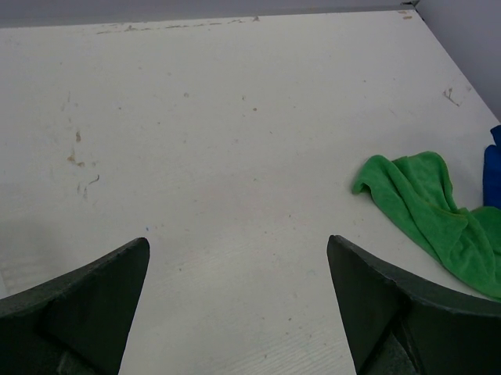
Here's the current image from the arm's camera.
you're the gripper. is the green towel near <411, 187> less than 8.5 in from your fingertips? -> No
